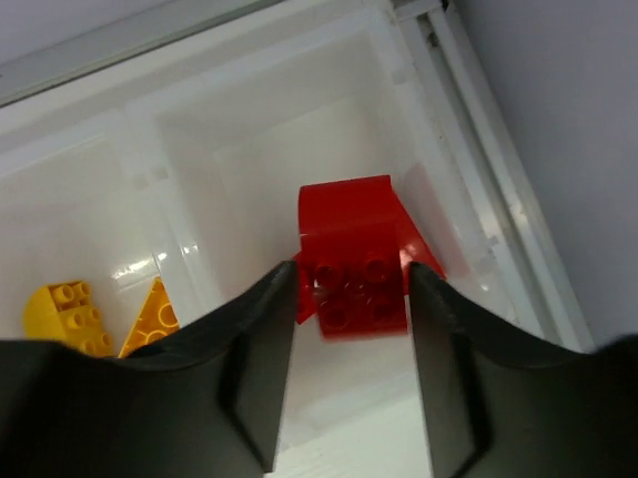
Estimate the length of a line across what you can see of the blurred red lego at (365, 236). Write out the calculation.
Physical size ≈ 5.3 cm
Edges: (361, 178), (374, 336)
Size in the image = √((374 - 361)² + (336 - 178)²) = 159 px
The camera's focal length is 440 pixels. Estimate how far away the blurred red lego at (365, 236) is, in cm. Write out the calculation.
Distance from the camera = focal length × physical size / size in the image = 440 × 5.3 / 159 = 14.7 cm
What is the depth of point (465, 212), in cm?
18.8
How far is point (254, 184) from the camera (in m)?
0.26
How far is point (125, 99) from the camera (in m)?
0.27
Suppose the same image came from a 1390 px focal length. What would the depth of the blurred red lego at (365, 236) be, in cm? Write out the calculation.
Distance from the camera = focal length × physical size / size in the image = 1390 × 5.3 / 159 = 46.3 cm
